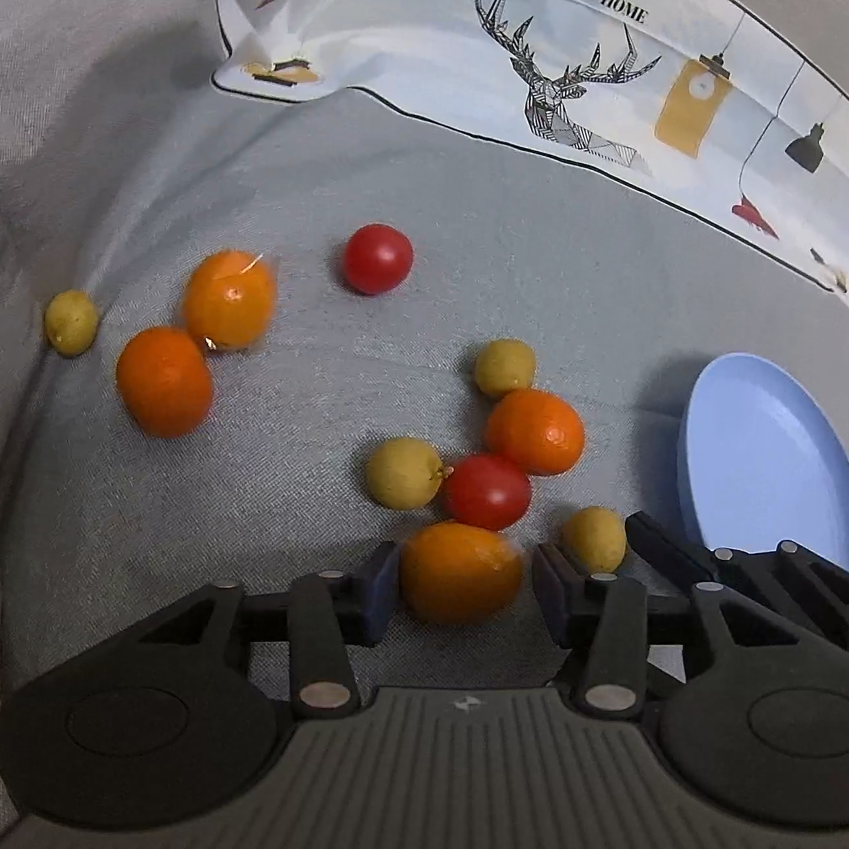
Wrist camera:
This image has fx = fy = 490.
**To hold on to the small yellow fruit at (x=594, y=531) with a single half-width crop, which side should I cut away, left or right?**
left

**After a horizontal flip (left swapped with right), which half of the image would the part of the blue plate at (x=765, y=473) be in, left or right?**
left

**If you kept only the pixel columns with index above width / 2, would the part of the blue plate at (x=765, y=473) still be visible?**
yes

